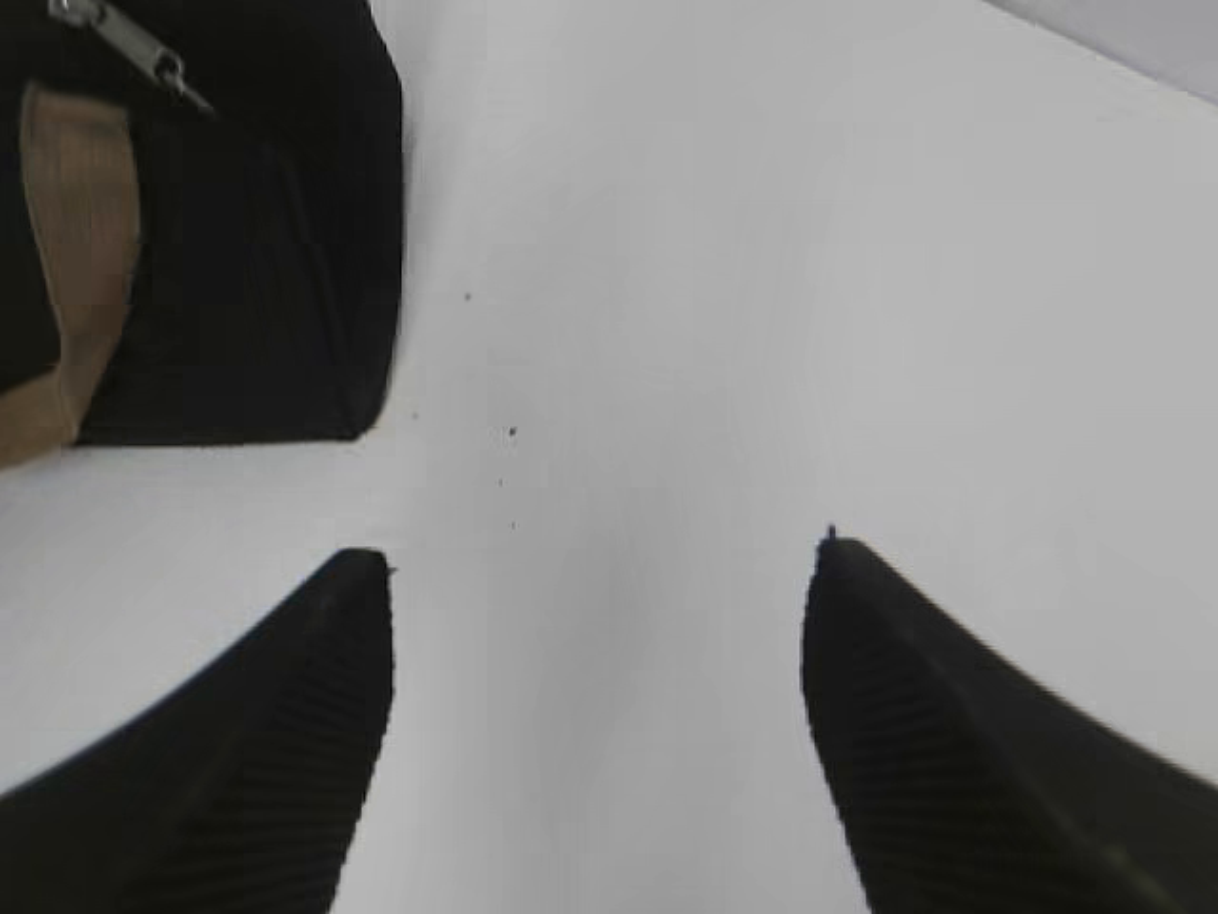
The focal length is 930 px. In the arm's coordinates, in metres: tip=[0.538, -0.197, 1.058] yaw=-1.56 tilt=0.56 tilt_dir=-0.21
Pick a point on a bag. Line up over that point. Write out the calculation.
Bag: at (238, 324)
Going straight down, the gripper lands at: (500, 560)
Error right in the image: about -0.093 m
Error up in the image: about 0.084 m
Image right, in the arm's axes = (cos(yaw), sin(yaw)) = (cos(-1.56), sin(-1.56)) = (0.011, -1.000)
Image up, in the arm's axes = (-sin(yaw), cos(yaw)) = (1.000, 0.011)
Move = error right * image right + error up * image up = -0.093 * (0.011, -1.000) + 0.084 * (1.000, 0.011) = (0.083, 0.094) m
Goal = tip + move = (0.538, -0.197) + (0.083, 0.094) = (0.621, -0.103) m
Length of the move = sqrt(0.083^2 + 0.094^2) = 0.125 m
Lined up before moving (within 0.02 m)? 0.125 >= 0.02, so no
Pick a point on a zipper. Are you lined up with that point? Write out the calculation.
Zipper: at (145, 52)
Going straight down, the gripper lands at: (500, 560)
Error right in the image: about -0.101 m
Error up in the image: about 0.139 m
Image right, in the arm's axes = (cos(yaw), sin(yaw)) = (cos(-1.56), sin(-1.56)) = (0.011, -1.000)
Image up, in the arm's axes = (-sin(yaw), cos(yaw)) = (1.000, 0.011)
Move = error right * image right + error up * image up = -0.101 * (0.011, -1.000) + 0.139 * (1.000, 0.011) = (0.138, 0.103) m
Goal = tip + move = (0.538, -0.197) + (0.138, 0.103) = (0.676, -0.094) m
Length of the move = sqrt(0.138^2 + 0.103^2) = 0.172 m
Lined up (within 0.02 m)? 0.172 >= 0.02, so no
